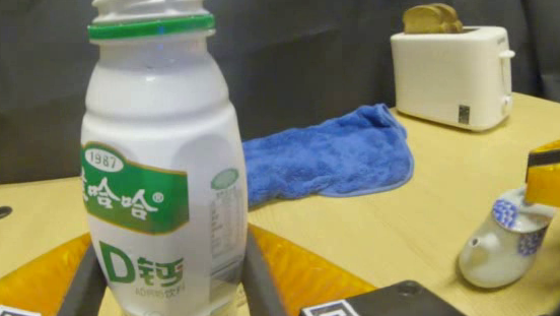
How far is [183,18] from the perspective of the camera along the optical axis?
0.078m

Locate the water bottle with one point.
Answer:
(161, 165)

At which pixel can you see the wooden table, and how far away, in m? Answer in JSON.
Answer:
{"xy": [407, 226], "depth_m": 0.332}

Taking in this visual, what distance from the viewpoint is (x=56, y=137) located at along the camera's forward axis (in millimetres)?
455

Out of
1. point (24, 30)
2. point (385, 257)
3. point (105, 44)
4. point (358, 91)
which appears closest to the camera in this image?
point (105, 44)

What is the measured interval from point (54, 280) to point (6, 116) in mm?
515

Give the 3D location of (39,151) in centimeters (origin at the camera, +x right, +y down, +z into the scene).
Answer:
(-41.3, 0.7, 45.5)

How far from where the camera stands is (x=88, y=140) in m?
0.081

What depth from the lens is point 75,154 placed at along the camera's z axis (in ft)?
1.577

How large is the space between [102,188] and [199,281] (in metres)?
0.056

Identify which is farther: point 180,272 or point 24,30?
point 24,30

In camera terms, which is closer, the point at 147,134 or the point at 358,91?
the point at 147,134

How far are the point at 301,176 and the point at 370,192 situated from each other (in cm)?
9.3

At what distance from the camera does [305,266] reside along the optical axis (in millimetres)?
117

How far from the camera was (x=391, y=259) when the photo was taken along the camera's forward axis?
0.954 feet

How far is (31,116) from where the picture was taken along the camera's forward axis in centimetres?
42.3

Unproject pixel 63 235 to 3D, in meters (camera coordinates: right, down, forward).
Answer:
(-0.266, 0.132, 0.348)

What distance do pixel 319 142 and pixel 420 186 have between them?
175 millimetres

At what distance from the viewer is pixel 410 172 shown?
416 mm
